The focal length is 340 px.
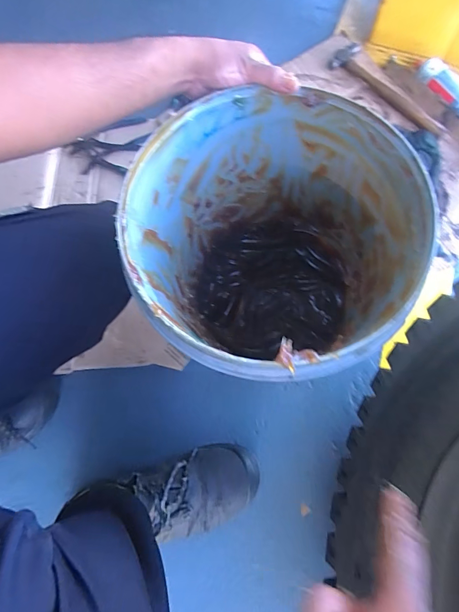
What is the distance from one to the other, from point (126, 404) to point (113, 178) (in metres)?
0.475

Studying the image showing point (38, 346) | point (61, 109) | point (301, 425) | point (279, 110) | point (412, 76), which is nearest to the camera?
point (61, 109)

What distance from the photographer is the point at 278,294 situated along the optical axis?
64.1 cm

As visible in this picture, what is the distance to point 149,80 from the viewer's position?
33.2 centimetres

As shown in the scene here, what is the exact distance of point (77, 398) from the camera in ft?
2.228

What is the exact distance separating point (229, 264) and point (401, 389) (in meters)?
0.359

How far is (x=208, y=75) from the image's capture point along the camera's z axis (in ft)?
1.127

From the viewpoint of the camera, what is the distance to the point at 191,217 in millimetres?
497

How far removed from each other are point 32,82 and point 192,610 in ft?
2.315

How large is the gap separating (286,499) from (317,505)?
0.165ft

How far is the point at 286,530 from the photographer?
58.1 centimetres

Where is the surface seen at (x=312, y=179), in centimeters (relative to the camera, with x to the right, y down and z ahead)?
(12.5, -19.1, 48.2)

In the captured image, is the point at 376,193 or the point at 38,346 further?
the point at 38,346

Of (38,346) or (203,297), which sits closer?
(38,346)

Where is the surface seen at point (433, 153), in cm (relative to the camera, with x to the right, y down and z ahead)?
(45.1, -33.7, 67.7)

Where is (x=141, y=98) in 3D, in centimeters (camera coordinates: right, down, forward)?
(-9.0, -21.5, 33.7)

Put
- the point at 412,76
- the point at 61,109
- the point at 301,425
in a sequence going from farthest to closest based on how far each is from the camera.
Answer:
1. the point at 412,76
2. the point at 301,425
3. the point at 61,109

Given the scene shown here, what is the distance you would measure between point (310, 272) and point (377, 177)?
0.269 m

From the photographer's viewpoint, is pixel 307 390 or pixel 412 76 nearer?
pixel 307 390

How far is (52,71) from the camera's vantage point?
29.4cm

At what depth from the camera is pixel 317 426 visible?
61.4 cm

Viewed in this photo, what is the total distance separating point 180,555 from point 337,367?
1.519ft

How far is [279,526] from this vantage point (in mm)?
583
